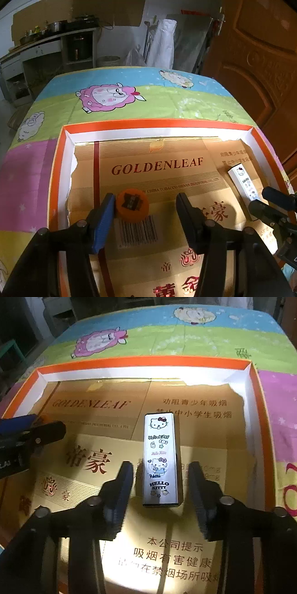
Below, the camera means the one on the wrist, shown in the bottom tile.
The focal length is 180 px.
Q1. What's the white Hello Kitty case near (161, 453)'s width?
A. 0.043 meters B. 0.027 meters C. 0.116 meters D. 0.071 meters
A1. B. 0.027 meters

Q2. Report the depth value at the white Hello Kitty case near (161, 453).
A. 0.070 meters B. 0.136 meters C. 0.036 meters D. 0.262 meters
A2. B. 0.136 meters

